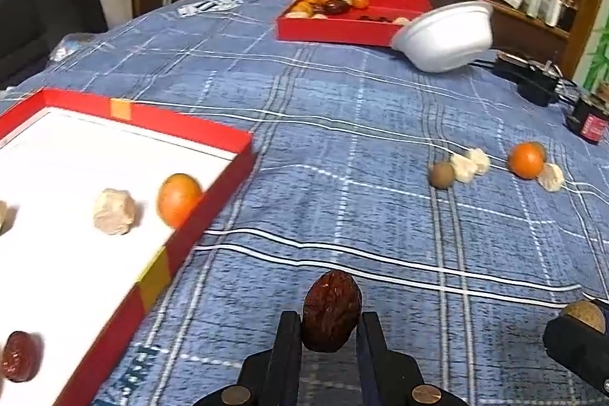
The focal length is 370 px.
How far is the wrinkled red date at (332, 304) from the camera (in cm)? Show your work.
Physical size ≈ 2.9 cm
Opposite edges: (317, 352), (344, 272)
Apparent size = sqrt((344 - 317)^2 + (352 - 272)^2) = 84 px
Depth = focal length * physical size / apparent size = 370 * 2.9 / 84 = 12.8 cm
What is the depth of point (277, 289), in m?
0.20
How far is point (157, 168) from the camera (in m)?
0.25
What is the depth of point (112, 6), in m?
1.16
